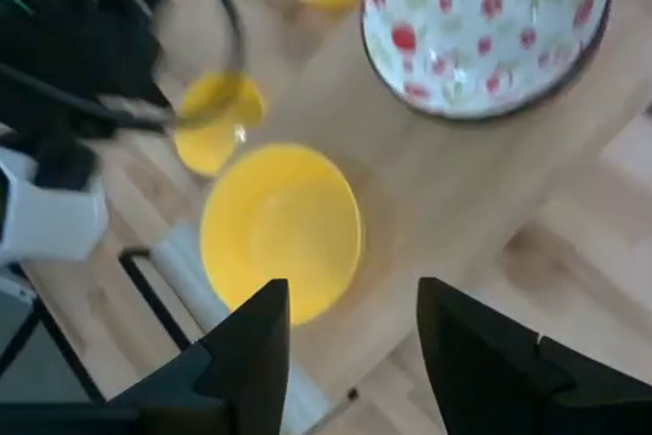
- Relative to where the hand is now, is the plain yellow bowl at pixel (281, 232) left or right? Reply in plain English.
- Looks like left.
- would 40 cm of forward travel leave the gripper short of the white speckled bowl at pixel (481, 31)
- No.
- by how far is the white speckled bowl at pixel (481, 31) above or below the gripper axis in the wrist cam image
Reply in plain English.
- Target offset 6.5 cm up.
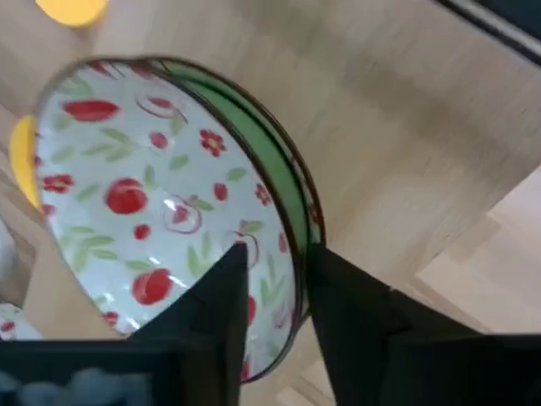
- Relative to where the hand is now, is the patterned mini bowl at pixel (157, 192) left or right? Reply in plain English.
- Looks like left.
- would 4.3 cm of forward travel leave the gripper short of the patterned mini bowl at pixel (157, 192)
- Yes.
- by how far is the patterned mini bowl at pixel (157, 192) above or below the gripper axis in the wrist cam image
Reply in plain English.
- Target offset 0.3 cm up.
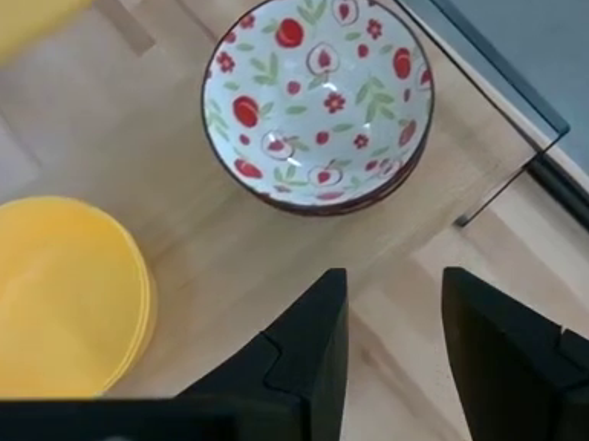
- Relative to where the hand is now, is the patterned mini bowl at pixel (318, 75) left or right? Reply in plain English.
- Looks like left.
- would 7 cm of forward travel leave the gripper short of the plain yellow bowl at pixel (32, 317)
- Yes.
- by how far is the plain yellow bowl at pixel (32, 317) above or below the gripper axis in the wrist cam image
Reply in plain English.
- Target offset 10.4 cm down.
